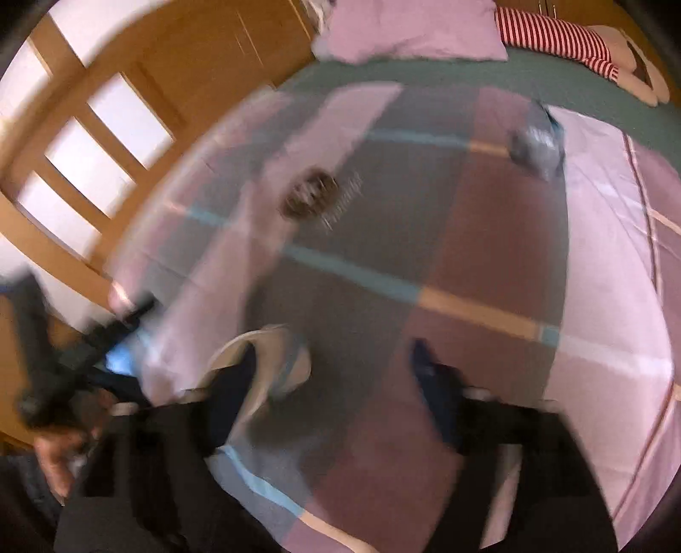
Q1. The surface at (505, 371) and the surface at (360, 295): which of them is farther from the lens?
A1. surface at (360, 295)

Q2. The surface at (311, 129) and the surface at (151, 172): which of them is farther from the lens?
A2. surface at (151, 172)

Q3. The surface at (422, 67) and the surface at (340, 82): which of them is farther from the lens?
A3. surface at (340, 82)

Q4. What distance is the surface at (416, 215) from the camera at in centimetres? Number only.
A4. 23.6

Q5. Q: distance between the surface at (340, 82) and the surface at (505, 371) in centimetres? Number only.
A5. 61.9

